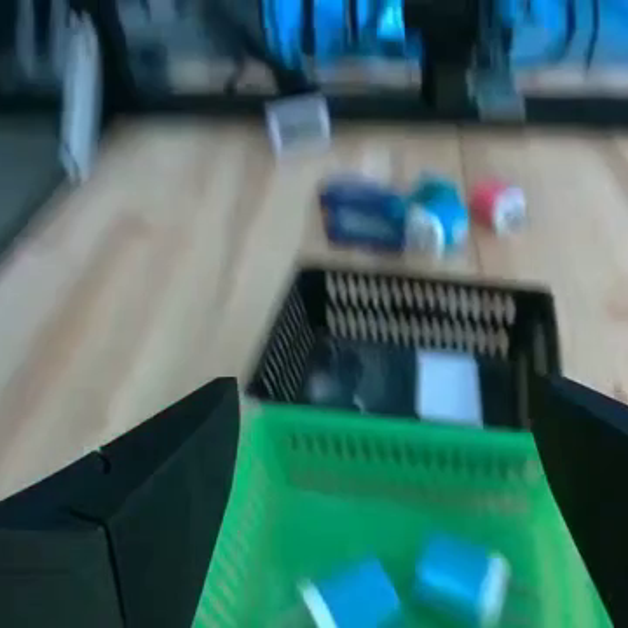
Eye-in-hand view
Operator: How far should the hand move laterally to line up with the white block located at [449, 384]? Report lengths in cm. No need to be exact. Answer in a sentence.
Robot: To line the gripper up with the white block located at [449, 384], it needs to move 5cm right.
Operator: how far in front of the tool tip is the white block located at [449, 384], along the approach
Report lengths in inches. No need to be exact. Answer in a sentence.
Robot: The approach-axis offset between the TCP and the white block located at [449, 384] is 8in.
